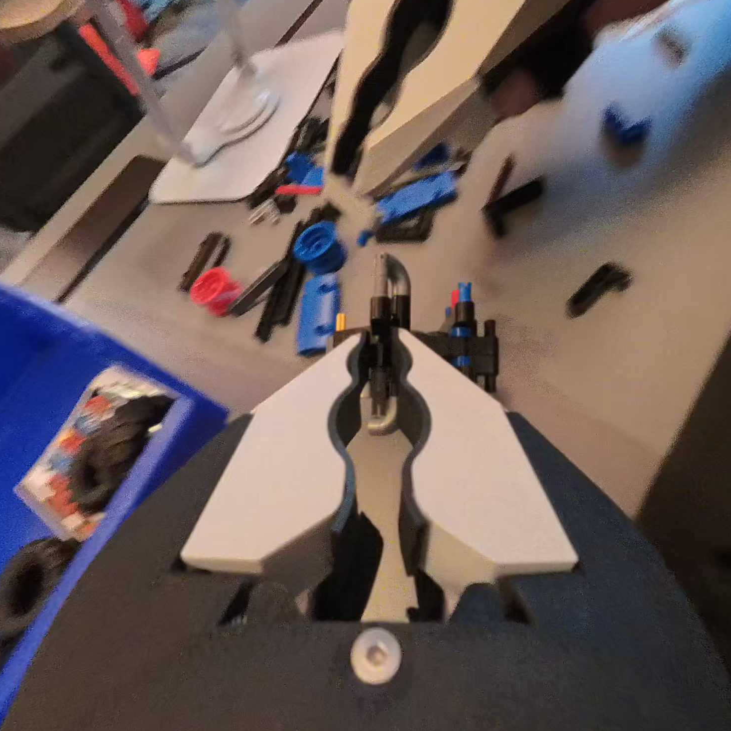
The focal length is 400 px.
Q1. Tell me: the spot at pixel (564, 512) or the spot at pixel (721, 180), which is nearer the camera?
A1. The spot at pixel (564, 512)

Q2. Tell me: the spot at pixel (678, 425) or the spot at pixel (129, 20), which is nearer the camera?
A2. The spot at pixel (678, 425)

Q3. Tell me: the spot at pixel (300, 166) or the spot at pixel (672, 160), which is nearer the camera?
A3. The spot at pixel (672, 160)

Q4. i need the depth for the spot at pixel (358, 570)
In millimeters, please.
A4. 187 millimeters

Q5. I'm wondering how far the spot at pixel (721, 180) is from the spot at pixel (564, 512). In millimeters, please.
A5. 234 millimeters

